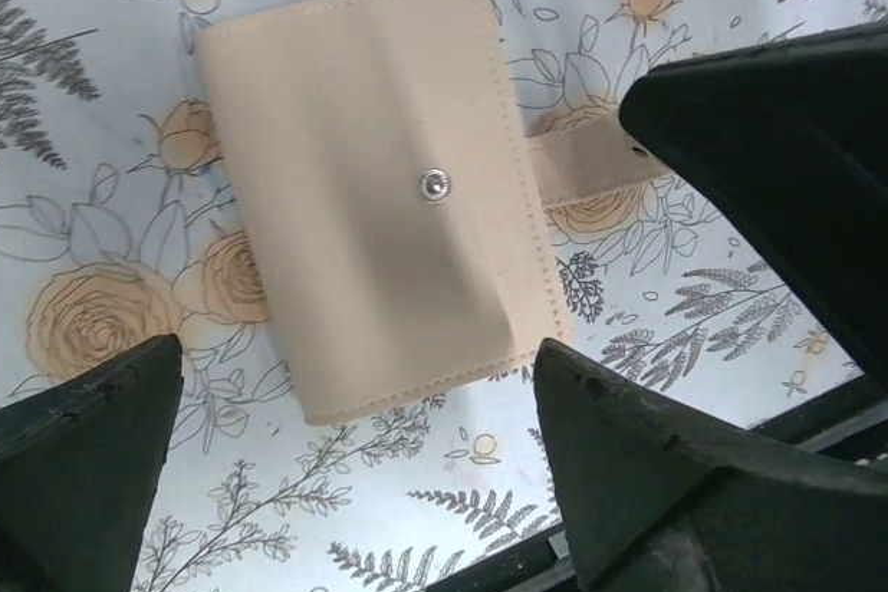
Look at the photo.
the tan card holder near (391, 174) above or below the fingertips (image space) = above
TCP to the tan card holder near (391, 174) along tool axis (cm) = 3.8
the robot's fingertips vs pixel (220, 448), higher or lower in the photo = higher
